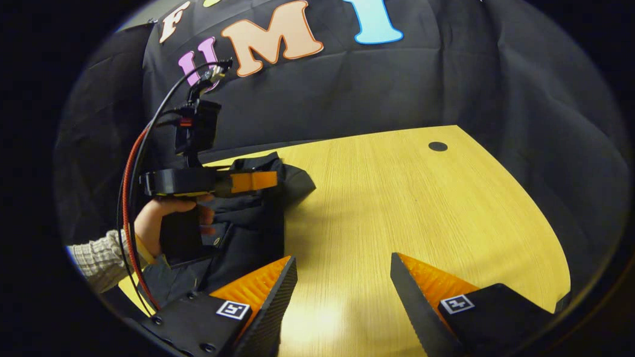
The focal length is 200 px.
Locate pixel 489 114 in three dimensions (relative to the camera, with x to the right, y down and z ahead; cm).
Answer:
(63.1, -29.3, 50.1)

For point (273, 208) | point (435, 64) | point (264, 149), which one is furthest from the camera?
point (264, 149)

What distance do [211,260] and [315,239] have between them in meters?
0.211

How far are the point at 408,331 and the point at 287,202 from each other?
357 millimetres

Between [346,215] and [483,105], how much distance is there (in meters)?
0.684

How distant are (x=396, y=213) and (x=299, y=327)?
0.268 meters

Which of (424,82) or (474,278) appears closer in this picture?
(474,278)

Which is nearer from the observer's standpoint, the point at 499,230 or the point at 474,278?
the point at 474,278

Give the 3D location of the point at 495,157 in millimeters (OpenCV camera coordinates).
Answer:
(748, -124, 590)

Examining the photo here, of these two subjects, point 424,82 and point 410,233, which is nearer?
point 410,233

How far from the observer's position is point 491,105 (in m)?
0.474

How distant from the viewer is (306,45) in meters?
0.552

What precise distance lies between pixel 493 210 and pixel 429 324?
33.9 cm

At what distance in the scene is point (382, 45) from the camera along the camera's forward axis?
1.604 feet

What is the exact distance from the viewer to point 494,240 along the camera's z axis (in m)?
0.209

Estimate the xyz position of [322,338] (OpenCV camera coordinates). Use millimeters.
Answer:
(-2, 233, 176)

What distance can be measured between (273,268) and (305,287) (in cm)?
16.7

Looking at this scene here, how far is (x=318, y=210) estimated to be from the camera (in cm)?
38.8

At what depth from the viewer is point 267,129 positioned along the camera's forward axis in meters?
0.805

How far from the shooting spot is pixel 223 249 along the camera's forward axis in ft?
1.106

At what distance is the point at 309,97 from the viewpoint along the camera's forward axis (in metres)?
0.680

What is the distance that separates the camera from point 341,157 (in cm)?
54.0

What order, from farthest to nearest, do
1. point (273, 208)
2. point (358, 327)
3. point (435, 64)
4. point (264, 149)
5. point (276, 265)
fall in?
point (264, 149) > point (435, 64) > point (273, 208) > point (358, 327) > point (276, 265)
